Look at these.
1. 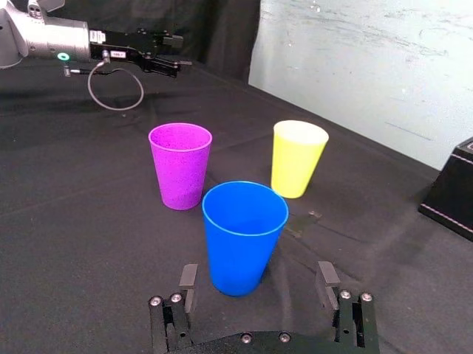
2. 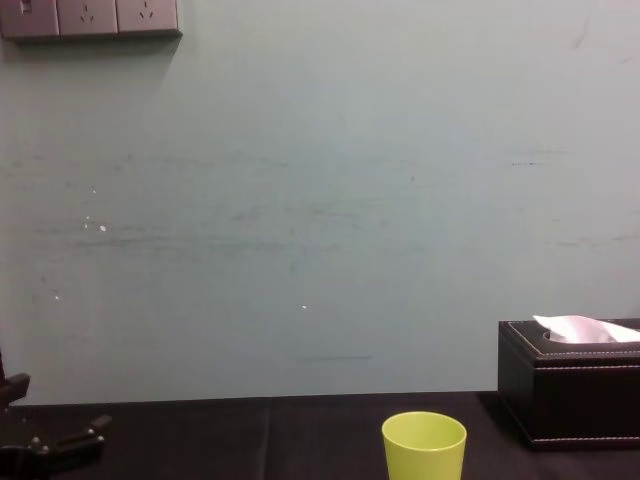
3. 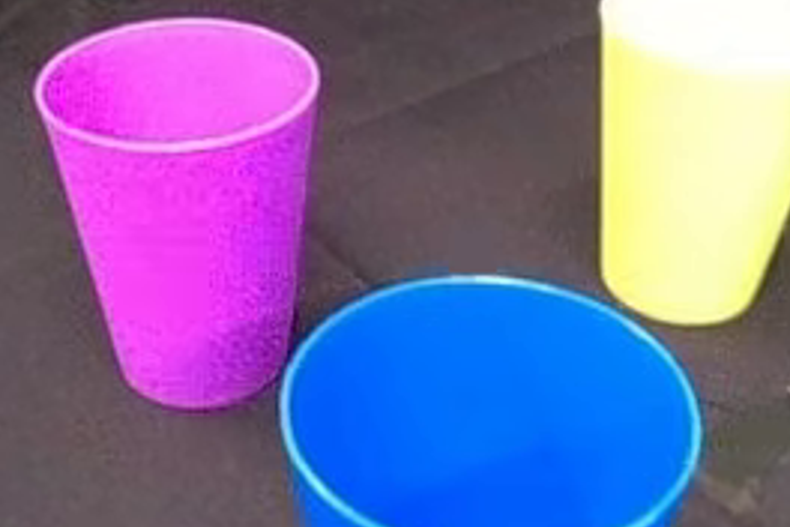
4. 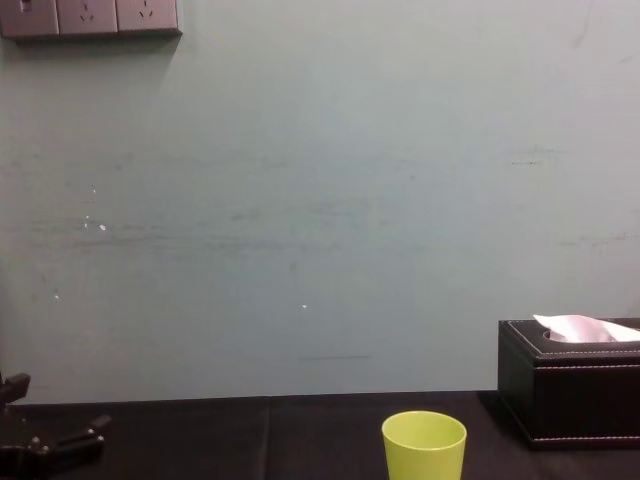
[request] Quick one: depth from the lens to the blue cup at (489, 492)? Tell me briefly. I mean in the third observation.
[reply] Around 23.0 cm.
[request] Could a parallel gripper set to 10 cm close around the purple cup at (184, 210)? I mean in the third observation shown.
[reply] Yes
